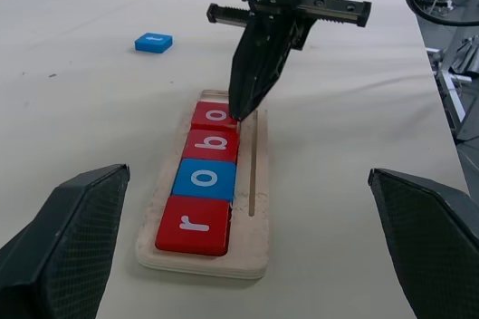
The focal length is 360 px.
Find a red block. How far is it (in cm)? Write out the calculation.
Pixel: (194, 227)
Endpoints: (161, 222), (227, 229)
Apparent span = sqrt((227 - 161)^2 + (229 - 222)^2) = 66 px
Actual span: about 3.2 cm
Depth = focal length * actual span / apparent span = 360 * 3.2 / 66 = 17.5 cm
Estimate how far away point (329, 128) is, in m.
0.281
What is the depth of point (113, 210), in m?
0.090
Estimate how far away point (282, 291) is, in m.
0.167
